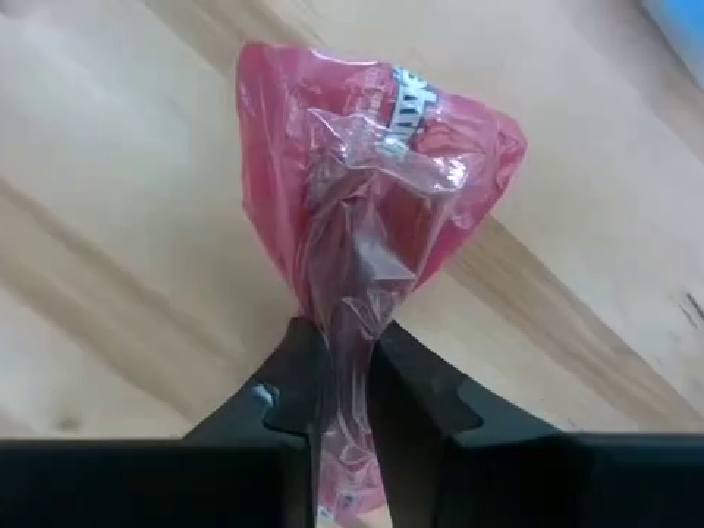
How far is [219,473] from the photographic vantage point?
3.5cm

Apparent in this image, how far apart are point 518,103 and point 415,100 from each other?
0.029 meters

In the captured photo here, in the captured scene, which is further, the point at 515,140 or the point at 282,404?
the point at 515,140

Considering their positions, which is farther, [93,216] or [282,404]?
[93,216]

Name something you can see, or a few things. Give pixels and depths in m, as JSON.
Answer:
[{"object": "flat red candy packet", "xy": [368, 191], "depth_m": 0.104}]

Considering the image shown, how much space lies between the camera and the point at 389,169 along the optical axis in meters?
0.104

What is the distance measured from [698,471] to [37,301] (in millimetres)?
141

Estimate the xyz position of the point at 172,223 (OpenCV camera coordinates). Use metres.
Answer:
(-0.047, -0.011, 0.121)

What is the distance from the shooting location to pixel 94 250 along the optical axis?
12.2cm

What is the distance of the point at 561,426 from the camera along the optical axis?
0.140 meters

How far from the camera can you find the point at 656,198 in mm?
127

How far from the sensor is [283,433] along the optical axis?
59 millimetres

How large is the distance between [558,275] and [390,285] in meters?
0.052

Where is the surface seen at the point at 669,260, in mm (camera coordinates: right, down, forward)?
(82, -1, 131)

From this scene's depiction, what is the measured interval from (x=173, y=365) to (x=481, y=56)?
11.3cm

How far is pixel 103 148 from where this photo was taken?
11.6 cm

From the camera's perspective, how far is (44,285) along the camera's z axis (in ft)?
0.403

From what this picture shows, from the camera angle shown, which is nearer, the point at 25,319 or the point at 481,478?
the point at 481,478
